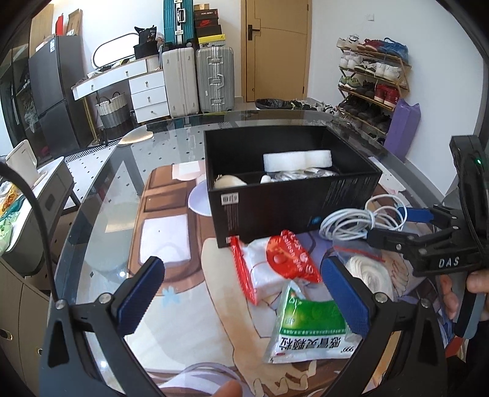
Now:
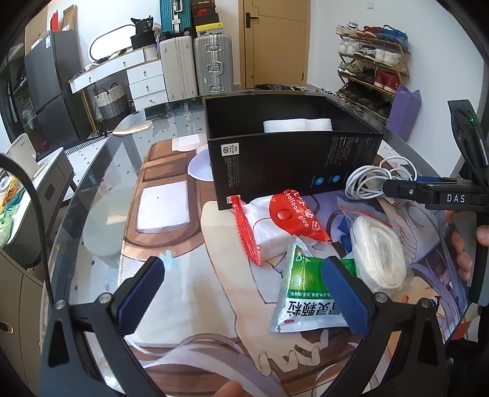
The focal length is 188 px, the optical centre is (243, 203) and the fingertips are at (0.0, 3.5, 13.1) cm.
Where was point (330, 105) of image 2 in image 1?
[329, 135]
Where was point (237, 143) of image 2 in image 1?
[236, 192]
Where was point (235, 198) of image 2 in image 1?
[234, 239]
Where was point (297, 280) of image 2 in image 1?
[289, 320]
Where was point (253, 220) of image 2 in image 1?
[251, 263]
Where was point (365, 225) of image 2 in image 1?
[356, 266]
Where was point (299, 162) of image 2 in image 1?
[297, 206]
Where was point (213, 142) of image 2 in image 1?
[213, 192]
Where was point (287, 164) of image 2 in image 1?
[285, 208]
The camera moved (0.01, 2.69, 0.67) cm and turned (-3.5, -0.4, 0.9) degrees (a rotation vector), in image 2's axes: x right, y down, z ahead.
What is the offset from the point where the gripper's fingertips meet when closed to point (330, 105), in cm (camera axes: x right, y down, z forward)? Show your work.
In image 1: (329, 135)
Lens distortion: too large to triangulate
Depth ≈ 21.5 cm
Right of the camera ≈ 12.0 cm
Down from the camera ≈ -13.6 cm
From the fingertips = (right, down, depth) − fingertips = (12.0, -13.6, 21.5) − (0.0, 3.5, 13.1) = (12.0, -17.1, 8.4) cm
Between the fingers? no
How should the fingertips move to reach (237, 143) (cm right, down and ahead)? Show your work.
In image 1: (236, 192)
Lens distortion: small
Corrected for the turn = (236, 192) rotated by (3.5, 0.4, -0.9) degrees = (237, 181)
Disparity in y = 181 − 143 = 38 px
Pixels from centre = 181 − 203 = -22 px
Depth = (focal length × move down − pixels from centre × move ahead) ÷ disparity = (188 × 2.69 − (-22) × 0.67) ÷ 38 = (505.72 − (-14.74)) ÷ 38 = 520.46 ÷ 38 = 13.7 cm
Right of the camera = (x − centre x) × depth ÷ focal length = (237 − 243) × 13.7 ÷ 188 = -0.4 cm
Down from the camera = (y − centre y) × depth ÷ focal length = (143 − 203) × 13.7 ÷ 188 = -4.4 cm
From the fingertips = (right, down, depth) − fingertips = (-0.4, -4.4, 13.7) − (0.0, 3.5, 13.1) = (-0.4, -7.9, 0.6) cm
Between the fingers? no
